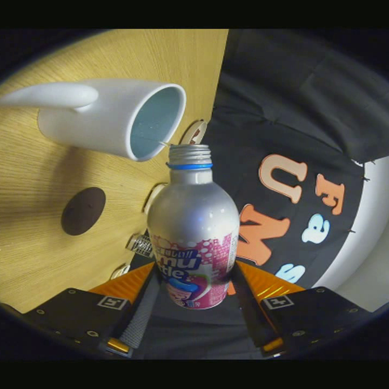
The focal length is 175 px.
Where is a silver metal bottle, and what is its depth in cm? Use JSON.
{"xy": [193, 227], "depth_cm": 10.4}
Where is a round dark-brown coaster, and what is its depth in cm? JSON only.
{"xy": [83, 211], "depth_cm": 26.6}
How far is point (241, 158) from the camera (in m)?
0.83
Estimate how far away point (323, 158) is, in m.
0.75
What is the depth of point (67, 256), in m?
0.25
